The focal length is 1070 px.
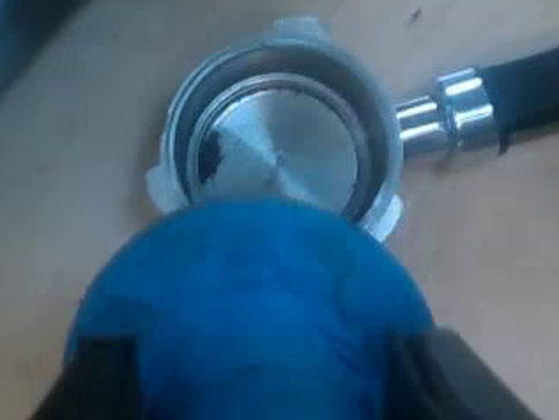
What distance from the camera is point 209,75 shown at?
0.273m

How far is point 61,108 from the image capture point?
301 mm

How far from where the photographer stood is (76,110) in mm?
301

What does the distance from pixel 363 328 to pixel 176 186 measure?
0.497 ft

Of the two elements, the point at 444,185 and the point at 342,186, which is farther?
the point at 444,185

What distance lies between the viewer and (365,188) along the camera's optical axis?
0.280 m

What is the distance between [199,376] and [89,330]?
0.025 metres

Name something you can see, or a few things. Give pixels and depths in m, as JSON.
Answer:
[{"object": "blue tamper", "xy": [250, 328], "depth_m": 0.114}, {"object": "metal holder", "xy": [250, 61], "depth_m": 0.275}]

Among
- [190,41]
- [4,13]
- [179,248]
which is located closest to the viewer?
[179,248]

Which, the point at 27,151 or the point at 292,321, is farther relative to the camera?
the point at 27,151

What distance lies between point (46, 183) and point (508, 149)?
13.3 centimetres

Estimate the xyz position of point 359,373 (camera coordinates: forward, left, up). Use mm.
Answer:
(114, -8, -17)

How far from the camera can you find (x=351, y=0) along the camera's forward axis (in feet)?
1.045

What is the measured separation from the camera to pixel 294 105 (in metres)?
0.285

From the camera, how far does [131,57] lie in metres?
0.306

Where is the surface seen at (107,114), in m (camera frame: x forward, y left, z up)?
(0.302, 0.049, 0.027)

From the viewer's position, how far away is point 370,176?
0.917 feet
